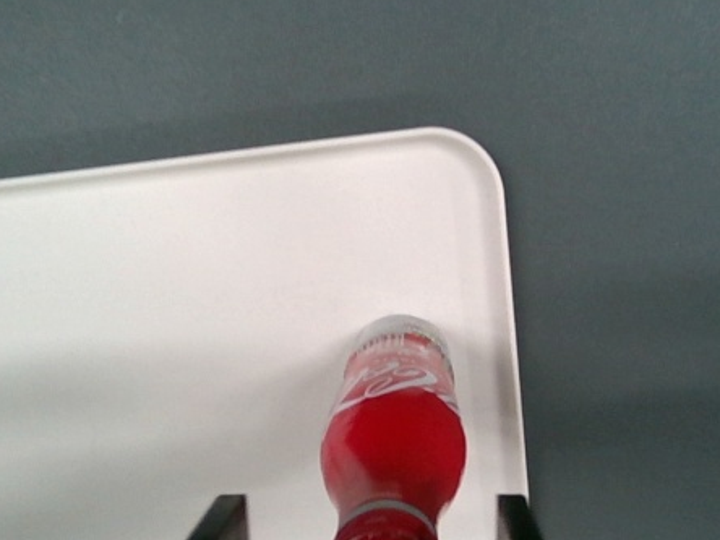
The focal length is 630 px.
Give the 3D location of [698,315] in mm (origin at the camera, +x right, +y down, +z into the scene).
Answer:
(178, 24, 315)

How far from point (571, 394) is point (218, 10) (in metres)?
0.262

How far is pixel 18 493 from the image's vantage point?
0.346 m

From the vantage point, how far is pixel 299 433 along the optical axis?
33.3 centimetres

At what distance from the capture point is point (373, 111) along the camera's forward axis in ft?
1.017

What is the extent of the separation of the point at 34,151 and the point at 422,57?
19.6cm

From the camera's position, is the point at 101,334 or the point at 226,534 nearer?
the point at 226,534

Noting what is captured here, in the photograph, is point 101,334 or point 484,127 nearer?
point 484,127

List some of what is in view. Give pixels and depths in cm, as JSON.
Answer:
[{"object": "coke bottle", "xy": [396, 462], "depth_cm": 19.2}, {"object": "pale pinkish-beige tray", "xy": [122, 323], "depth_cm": 32.9}]

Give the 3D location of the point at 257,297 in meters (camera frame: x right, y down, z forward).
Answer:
(-0.052, 0.015, 0.324)

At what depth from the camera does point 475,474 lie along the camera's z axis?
332mm

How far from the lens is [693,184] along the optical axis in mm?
306

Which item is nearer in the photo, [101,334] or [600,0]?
[600,0]

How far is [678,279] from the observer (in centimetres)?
31.3

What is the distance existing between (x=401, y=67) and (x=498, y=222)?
0.089 meters

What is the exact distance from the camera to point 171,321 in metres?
0.328

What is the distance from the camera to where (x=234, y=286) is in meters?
0.324

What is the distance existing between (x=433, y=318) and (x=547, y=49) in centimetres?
14.3
